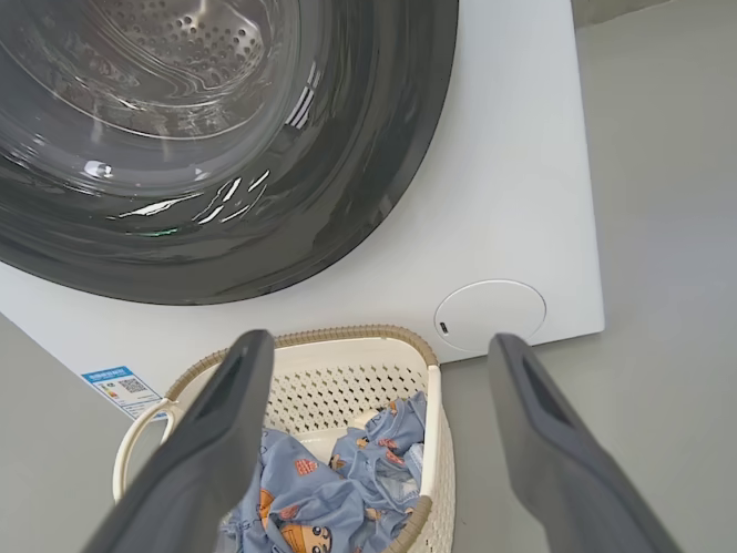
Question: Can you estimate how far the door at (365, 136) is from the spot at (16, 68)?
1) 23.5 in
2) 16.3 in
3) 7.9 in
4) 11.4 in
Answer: 4

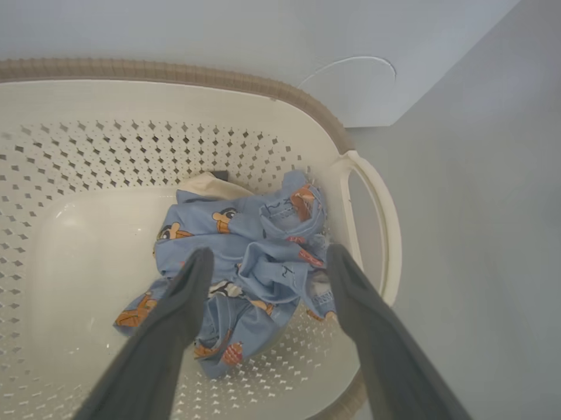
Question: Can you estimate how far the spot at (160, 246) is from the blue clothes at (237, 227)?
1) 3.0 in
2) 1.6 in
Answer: 1

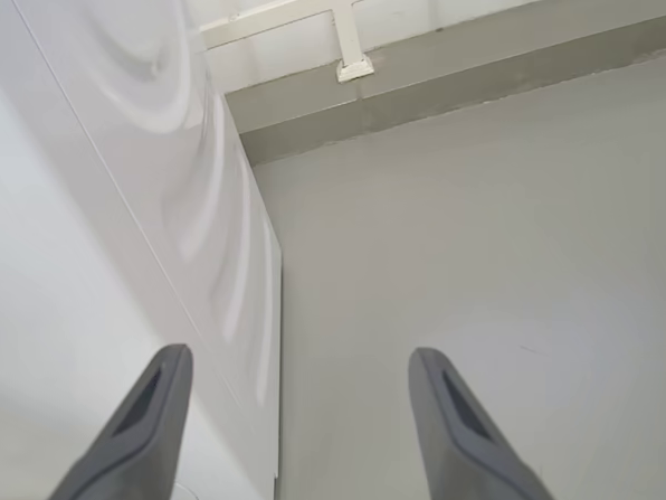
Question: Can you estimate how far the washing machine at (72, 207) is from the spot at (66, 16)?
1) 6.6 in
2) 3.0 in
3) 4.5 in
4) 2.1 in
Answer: 3

